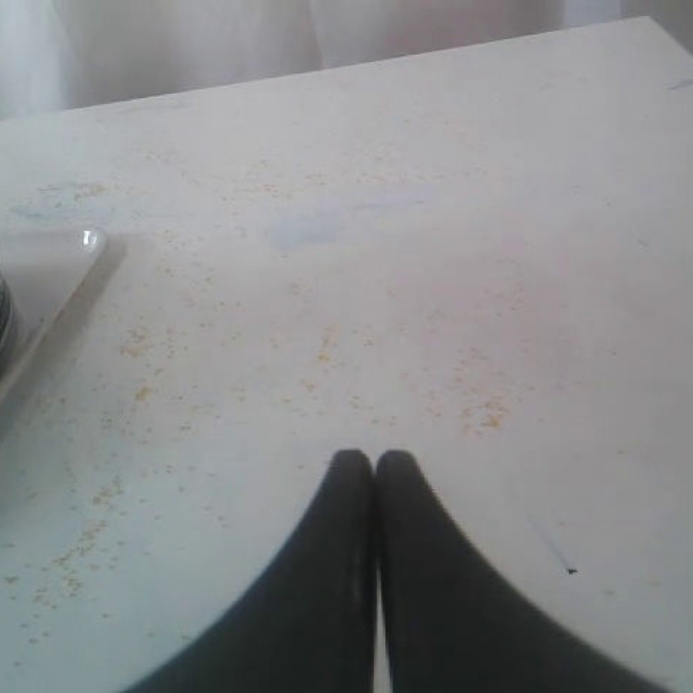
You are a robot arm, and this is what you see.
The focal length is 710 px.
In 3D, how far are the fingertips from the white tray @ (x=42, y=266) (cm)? 41.3 cm.
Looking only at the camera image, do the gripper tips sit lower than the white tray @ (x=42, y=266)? Yes.
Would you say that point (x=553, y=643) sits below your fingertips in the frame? Yes.
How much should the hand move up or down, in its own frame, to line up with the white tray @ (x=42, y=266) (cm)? 5.9 cm down.
